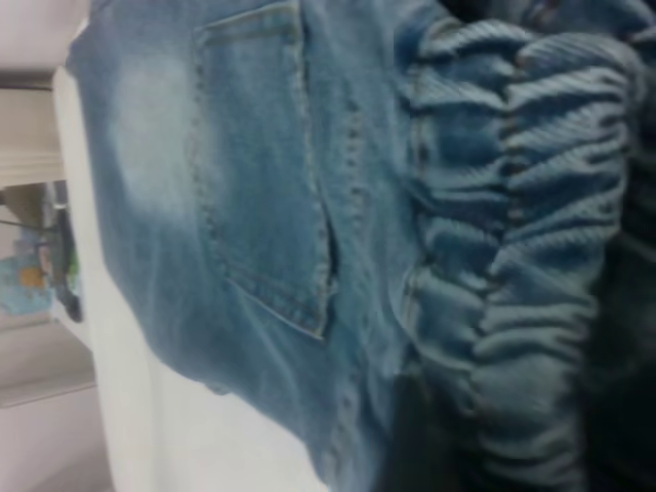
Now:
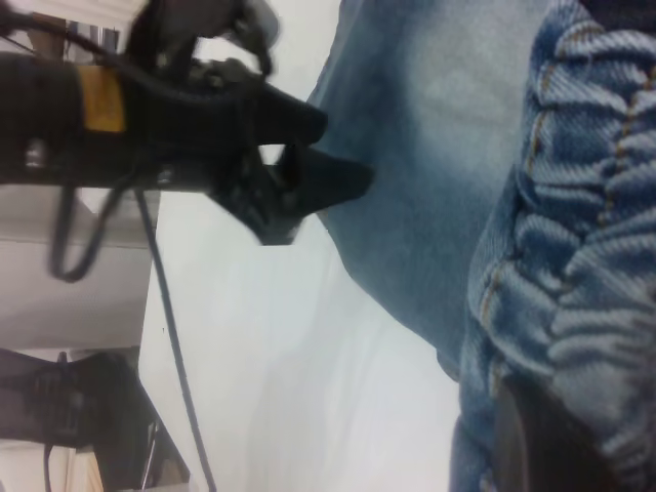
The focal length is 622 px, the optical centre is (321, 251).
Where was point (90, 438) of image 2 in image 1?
out of view
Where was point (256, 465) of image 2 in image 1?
out of view
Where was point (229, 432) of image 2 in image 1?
out of view
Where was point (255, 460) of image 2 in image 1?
out of view
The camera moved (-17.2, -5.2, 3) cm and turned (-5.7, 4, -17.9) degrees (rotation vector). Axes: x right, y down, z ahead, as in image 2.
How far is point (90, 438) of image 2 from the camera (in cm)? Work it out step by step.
Match in image 1: out of view, so can't triangulate
Depth ≈ 272.3 cm
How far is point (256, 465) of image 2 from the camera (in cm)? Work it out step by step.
Match in image 1: out of view, so can't triangulate
Depth ≈ 57.7 cm
